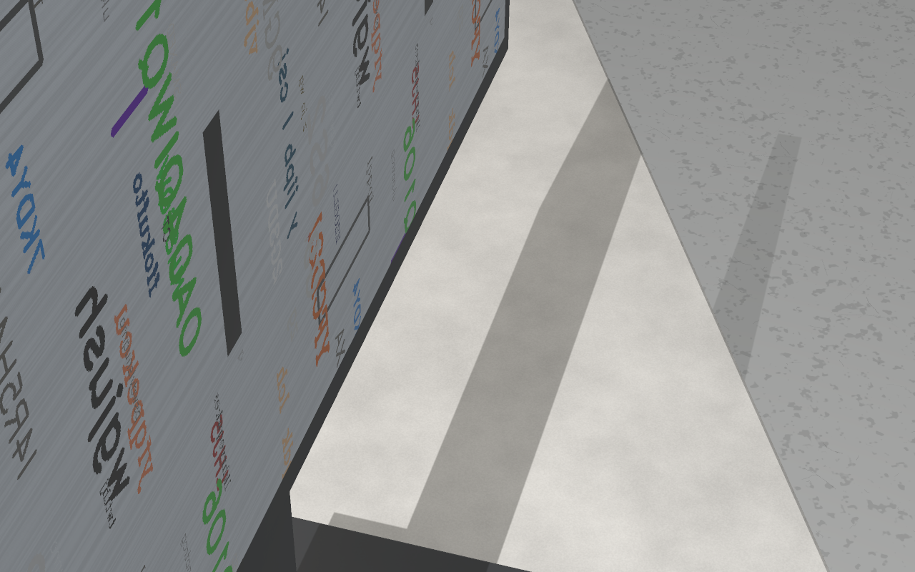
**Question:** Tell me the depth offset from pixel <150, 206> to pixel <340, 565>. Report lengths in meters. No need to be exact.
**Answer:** 0.30

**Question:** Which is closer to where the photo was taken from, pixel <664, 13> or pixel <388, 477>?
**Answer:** pixel <388, 477>

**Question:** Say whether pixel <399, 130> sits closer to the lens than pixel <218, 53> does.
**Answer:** No.

